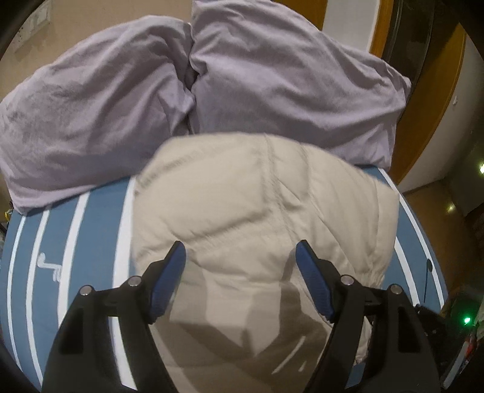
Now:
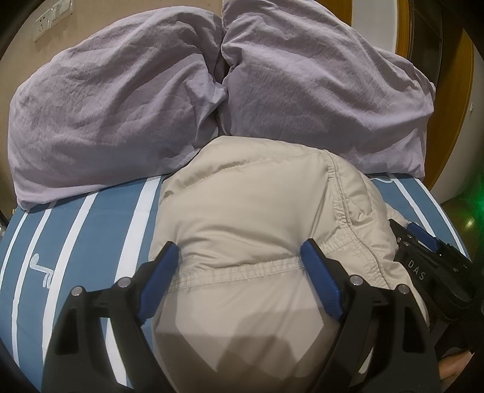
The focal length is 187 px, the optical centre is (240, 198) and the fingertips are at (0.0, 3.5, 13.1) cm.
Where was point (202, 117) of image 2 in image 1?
[174, 124]
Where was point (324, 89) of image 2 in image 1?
[280, 97]
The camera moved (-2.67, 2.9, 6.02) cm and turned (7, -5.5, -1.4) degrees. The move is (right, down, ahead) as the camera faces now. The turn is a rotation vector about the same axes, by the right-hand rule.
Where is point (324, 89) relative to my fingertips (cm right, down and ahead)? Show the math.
Match in image 1: (280, 97)
Lens distortion: too large to triangulate
Depth by eye ≈ 21.9 cm
Right of the camera ≈ 12.3 cm
Down from the camera ≈ -16.0 cm
Offset = (right, down, depth) - fingertips = (12.3, -16.0, 21.9) - (0.0, 3.5, 13.1) = (12.3, -19.5, 8.8) cm
Between the fingers? no
